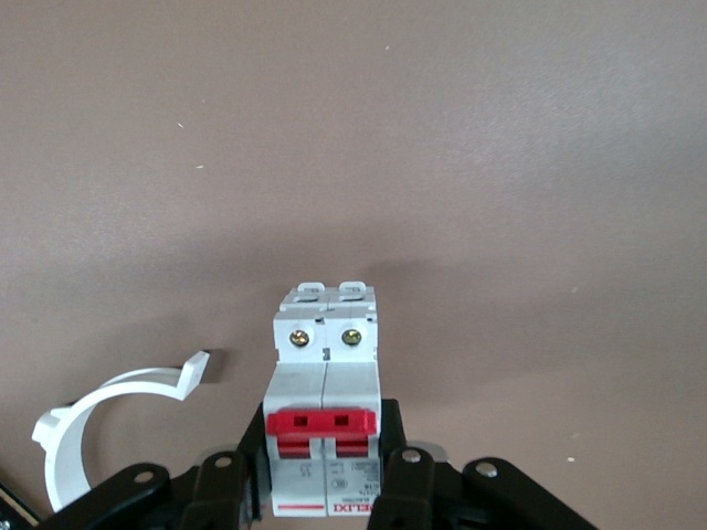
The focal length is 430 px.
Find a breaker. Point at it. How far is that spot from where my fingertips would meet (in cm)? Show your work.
Where the fingertips would meet: pixel (327, 422), depth ≈ 16.4 cm
Breaker: pixel (323, 396), depth ≈ 13.1 cm
Forward = object depth - fingertip depth = 13.1 - 16.4 = -3.3 cm
Right of the fingertips ≈ 0.1 cm
Down from the fingertips ≈ -2.0 cm
Distance = √(forward² + right² + down²) = √((-3.3)² + 0.1² + (-2.0)²) = 3.9 cm
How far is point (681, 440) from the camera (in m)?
0.23
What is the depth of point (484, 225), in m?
0.22
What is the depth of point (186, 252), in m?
0.23
